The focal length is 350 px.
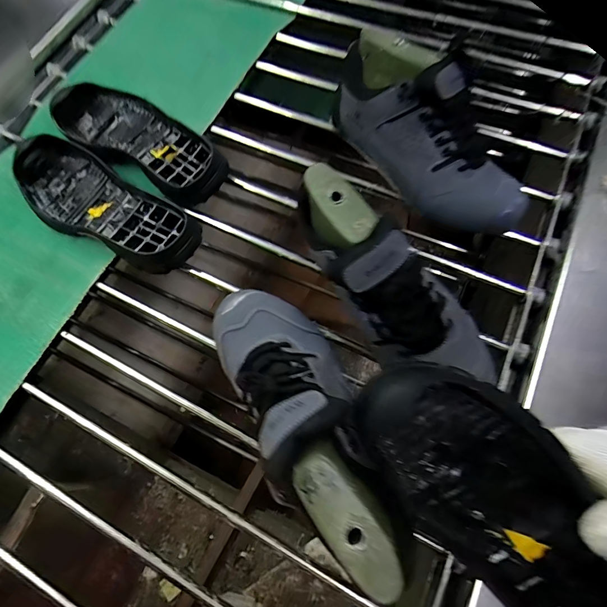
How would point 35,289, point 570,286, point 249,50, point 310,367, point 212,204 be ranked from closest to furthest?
point 310,367 < point 570,286 < point 35,289 < point 249,50 < point 212,204

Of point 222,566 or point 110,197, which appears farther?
point 222,566

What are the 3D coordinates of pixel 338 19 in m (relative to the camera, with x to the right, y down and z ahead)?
(0.058, -0.479, 0.592)

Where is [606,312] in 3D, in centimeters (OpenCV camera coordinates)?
(31.1, 0.9, 36.1)

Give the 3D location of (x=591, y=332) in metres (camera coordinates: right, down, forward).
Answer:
(0.290, 0.030, 0.354)

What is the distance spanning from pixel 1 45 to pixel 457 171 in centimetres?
89.2

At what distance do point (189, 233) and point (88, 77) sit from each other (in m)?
0.395

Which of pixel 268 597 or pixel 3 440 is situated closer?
pixel 268 597

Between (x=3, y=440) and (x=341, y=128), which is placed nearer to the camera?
(x=341, y=128)

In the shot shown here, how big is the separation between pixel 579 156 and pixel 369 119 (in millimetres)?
285

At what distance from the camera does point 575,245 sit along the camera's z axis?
380mm

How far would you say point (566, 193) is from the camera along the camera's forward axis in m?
0.444

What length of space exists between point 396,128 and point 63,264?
456 millimetres

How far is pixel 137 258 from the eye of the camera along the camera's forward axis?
431 millimetres

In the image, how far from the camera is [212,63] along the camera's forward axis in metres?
0.570

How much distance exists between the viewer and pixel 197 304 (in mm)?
779

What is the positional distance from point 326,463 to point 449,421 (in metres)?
0.098

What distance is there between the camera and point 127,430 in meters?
0.636

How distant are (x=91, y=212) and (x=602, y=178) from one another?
0.638 meters

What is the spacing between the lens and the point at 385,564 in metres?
0.236

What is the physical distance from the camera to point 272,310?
35.1 cm

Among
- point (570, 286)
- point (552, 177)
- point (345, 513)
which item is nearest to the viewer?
point (345, 513)

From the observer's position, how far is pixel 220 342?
1.146ft
